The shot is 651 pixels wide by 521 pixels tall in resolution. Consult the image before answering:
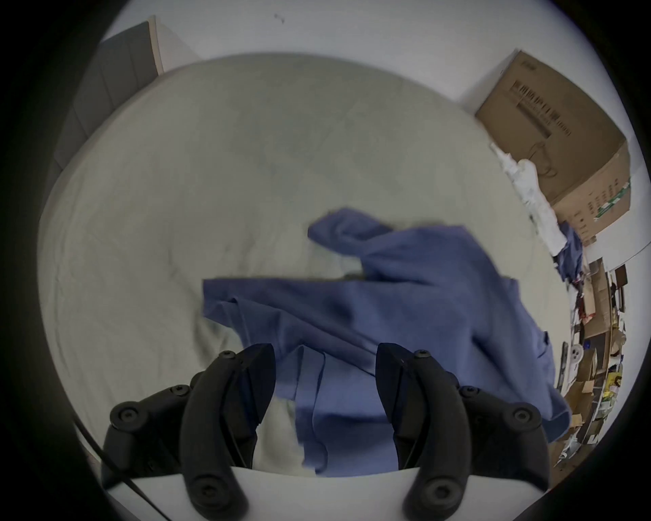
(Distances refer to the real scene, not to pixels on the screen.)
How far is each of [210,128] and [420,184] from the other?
0.296 metres

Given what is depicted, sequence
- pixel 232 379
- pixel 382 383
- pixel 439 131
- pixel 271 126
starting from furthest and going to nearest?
pixel 439 131, pixel 271 126, pixel 382 383, pixel 232 379

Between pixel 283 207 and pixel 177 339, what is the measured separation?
14.6 cm

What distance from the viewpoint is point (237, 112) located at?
21.5 centimetres

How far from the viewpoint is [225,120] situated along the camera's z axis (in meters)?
0.205

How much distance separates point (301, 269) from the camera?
0.151 metres

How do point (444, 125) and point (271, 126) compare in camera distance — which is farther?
point (444, 125)

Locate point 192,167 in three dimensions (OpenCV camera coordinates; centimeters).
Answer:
(-15.3, -10.7, 16.8)

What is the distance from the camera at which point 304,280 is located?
14.8 centimetres

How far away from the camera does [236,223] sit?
15.5 centimetres

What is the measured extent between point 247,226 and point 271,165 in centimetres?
7.8

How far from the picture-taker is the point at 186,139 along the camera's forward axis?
18.3 centimetres

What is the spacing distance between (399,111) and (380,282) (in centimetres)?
36.6

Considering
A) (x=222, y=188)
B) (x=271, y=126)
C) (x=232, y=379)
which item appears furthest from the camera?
(x=271, y=126)

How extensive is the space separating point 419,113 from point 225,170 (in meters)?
0.427

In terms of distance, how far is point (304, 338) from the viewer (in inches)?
5.47

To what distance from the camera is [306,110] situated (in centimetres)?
23.5

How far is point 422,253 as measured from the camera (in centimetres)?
17.3

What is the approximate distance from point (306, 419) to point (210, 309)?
0.111 metres

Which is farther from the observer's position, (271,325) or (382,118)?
(382,118)

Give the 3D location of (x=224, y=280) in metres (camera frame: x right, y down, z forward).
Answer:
(-0.080, 0.015, 0.137)

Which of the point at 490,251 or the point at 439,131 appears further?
the point at 439,131

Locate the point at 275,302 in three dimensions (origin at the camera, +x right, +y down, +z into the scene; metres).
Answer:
(-0.039, 0.031, 0.140)
